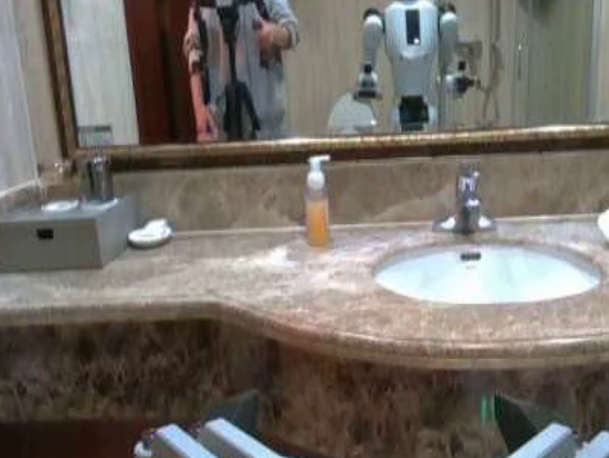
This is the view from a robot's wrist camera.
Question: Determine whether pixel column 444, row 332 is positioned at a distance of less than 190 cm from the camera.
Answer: yes

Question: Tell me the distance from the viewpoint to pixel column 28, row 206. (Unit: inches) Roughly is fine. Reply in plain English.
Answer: The distance between the lens and pixel column 28, row 206 is 52 in.

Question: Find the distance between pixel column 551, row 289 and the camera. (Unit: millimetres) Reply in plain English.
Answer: From where the picture was taken, pixel column 551, row 289 is about 923 mm away.

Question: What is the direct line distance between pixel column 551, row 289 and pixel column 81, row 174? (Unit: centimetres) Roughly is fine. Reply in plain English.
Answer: The direct distance between pixel column 551, row 289 and pixel column 81, row 174 works out to 110 cm.

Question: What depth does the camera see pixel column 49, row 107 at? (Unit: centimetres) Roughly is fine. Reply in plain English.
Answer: In camera coordinates, pixel column 49, row 107 has a depth of 134 cm.

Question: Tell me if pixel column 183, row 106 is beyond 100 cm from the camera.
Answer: yes

